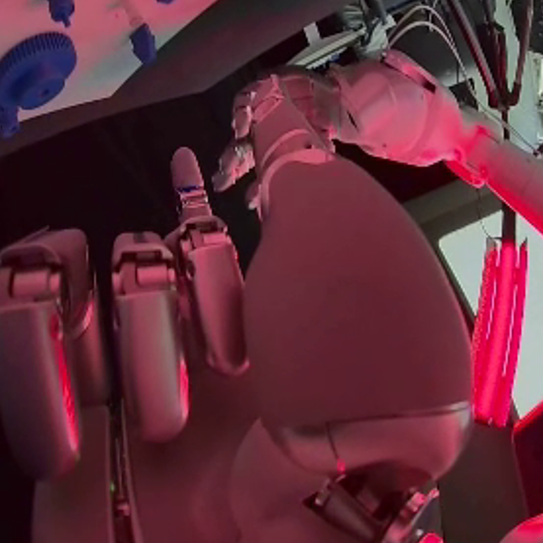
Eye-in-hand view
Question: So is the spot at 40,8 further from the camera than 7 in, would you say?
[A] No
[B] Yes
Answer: [A] No

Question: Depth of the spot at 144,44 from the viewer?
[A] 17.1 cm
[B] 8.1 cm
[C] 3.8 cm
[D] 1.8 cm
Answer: [A] 17.1 cm

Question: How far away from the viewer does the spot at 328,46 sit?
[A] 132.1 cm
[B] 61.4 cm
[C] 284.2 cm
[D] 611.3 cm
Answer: [A] 132.1 cm

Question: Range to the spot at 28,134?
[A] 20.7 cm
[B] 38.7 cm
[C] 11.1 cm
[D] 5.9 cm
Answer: [A] 20.7 cm

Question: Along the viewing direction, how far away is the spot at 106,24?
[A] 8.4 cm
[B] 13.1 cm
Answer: [B] 13.1 cm

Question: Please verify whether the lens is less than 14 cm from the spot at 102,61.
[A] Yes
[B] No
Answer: [B] No

